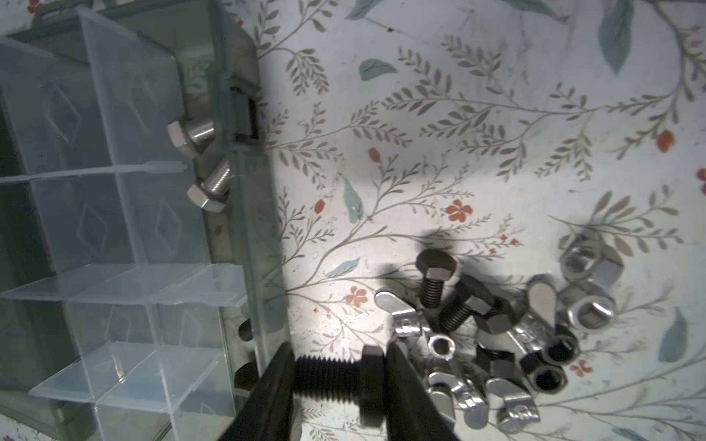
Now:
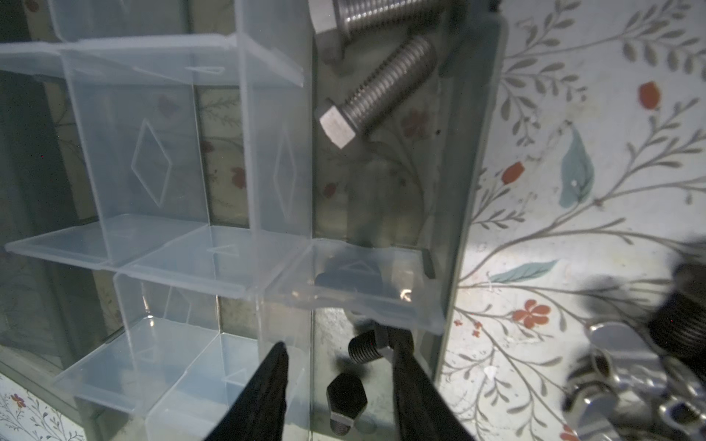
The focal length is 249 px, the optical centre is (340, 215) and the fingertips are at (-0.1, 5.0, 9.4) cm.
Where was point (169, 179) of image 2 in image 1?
[106, 238]
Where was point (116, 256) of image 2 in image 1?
[68, 291]
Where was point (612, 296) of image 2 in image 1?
[396, 276]
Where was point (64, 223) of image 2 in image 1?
[39, 275]
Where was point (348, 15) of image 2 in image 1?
[195, 134]
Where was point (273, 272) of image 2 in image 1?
[166, 288]
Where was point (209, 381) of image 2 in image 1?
[147, 377]
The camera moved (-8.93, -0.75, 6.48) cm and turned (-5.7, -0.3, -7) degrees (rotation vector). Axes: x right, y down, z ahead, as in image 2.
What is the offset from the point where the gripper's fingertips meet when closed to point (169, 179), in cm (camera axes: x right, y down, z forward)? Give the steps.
Match in image 1: (106, 238)
Lens distortion: small
Without the rotation = (106, 238) rotated by (5.7, 0.3, 7) degrees = (109, 185)
Shift in x = 109 - 169 = -60 px
Pixels from centre = 109 - 340 = -231 px
Depth = (focal length · move right - pixels from centre · move ahead) / shift = (249 · (-8.93) - (-231) · 6.48) / (-60) = (-2223.57 - (-1496.88)) / (-60) = -726.69 / (-60) = 12.1 cm
Right of the camera = (x - centre x) · depth / focal length = (169 - 340) · 12.1 / 249 = -8.3 cm
Down from the camera = (y - centre y) · depth / focal length = (179 - 215) · 12.1 / 249 = -1.7 cm
From the fingertips = (right, down, depth) - fingertips = (-8.3, -1.7, 12.1) - (-0.1, 5.0, 9.4) = (-8.2, -6.7, 2.7) cm
Would the fingertips close on that exact spot? no
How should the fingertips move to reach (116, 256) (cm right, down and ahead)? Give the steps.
Match in image 1: (68, 291)
Lens distortion: small
Without the rotation = (68, 291) rotated by (5.7, 0.3, 7) degrees = (70, 232)
Shift in x = 70 - 116 = -46 px
Pixels from centre = 70 - 340 = -270 px
Depth = (focal length · move right - pixels from centre · move ahead) / shift = (249 · (-8.93) - (-270) · 6.48) / (-46) = (-2223.57 - (-1749.6)) / (-46) = -473.97 / (-46) = 10.3 cm
Right of the camera = (x - centre x) · depth / focal length = (116 - 340) · 10.3 / 249 = -9.3 cm
Down from the camera = (y - centre y) · depth / focal length = (256 - 215) · 10.3 / 249 = 1.7 cm
From the fingertips = (right, down, depth) - fingertips = (-9.3, 1.7, 10.3) - (-0.1, 5.0, 9.4) = (-9.2, -3.3, 0.9) cm
Would the fingertips close on that exact spot? no
